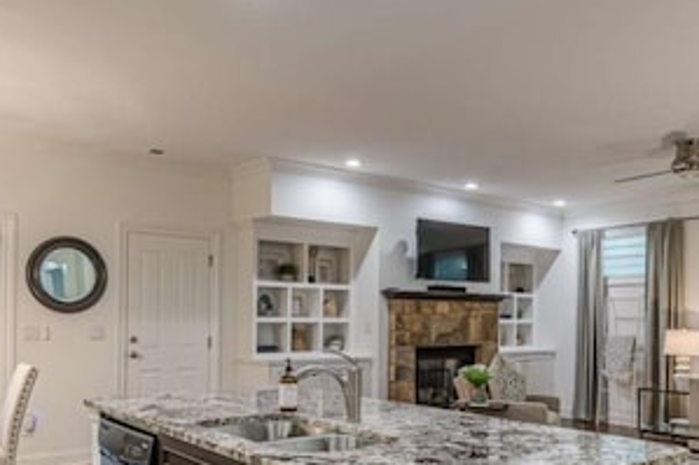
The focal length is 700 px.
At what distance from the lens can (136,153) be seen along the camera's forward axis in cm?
616

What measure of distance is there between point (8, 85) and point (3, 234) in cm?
168

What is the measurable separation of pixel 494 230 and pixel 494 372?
253 cm

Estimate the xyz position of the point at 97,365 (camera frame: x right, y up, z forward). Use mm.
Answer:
(-2168, -1167, 5958)

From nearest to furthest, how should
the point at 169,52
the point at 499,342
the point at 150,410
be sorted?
the point at 150,410
the point at 169,52
the point at 499,342

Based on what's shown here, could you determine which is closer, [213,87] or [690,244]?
[213,87]

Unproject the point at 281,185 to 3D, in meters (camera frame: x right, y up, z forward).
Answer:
(-0.60, 0.39, 6.40)

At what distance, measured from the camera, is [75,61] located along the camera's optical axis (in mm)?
3997

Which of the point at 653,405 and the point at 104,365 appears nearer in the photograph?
the point at 104,365

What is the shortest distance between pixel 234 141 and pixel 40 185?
1637 millimetres

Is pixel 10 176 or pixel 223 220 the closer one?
pixel 10 176

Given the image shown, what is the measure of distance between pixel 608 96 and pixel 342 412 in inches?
113

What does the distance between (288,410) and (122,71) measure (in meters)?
2.43

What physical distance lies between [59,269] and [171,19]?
10.3 feet

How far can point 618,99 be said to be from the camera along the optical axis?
4.51 metres

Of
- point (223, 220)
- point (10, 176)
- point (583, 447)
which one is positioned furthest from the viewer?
point (223, 220)

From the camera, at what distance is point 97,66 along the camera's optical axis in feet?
13.4

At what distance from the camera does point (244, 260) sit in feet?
21.9

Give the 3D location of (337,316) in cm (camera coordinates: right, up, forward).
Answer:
(-12, -91, 723)

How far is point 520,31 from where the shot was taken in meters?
3.50

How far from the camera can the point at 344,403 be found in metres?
2.64

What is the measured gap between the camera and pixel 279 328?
6899 millimetres

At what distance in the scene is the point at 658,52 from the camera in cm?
373
